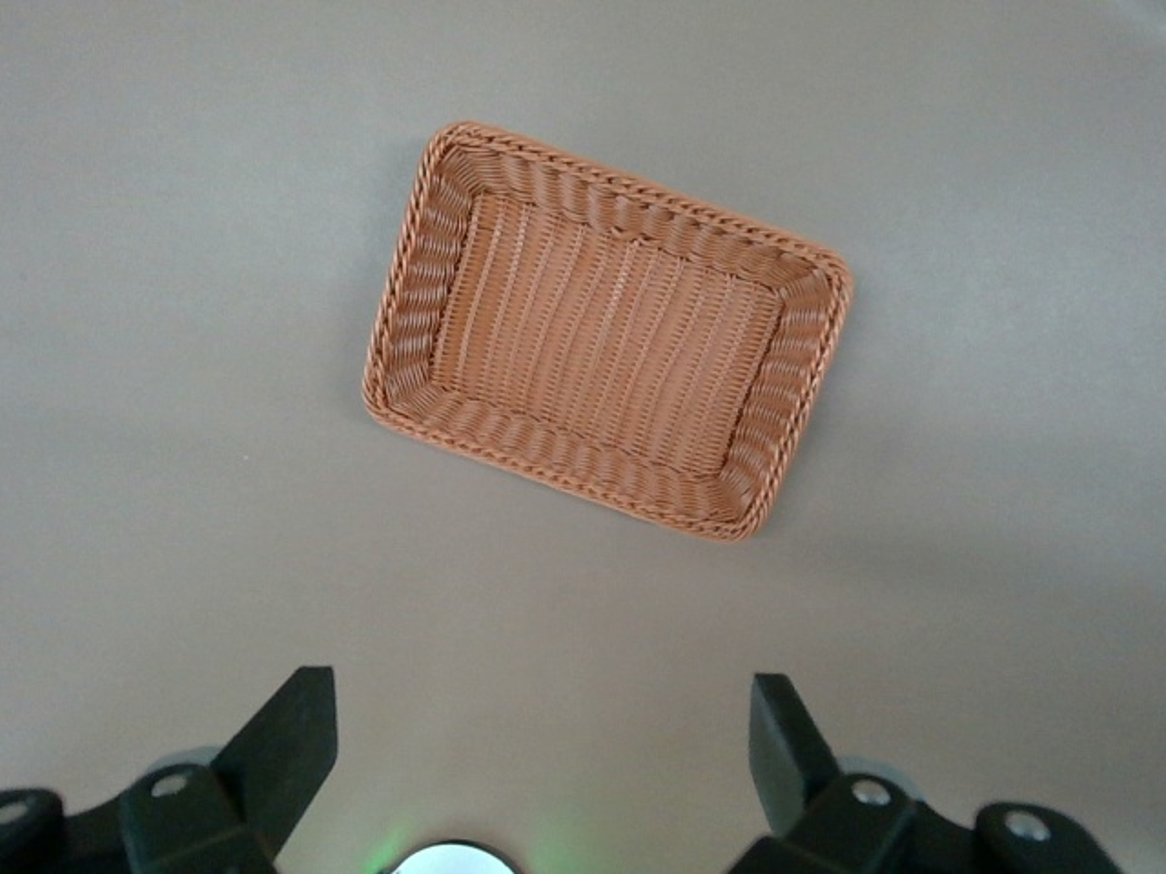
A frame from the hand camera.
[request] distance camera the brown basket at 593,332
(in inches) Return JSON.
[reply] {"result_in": 24.1}
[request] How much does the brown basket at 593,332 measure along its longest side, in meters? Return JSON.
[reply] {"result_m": 0.345}
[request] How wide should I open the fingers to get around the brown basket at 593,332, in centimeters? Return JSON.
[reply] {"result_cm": 24.6}
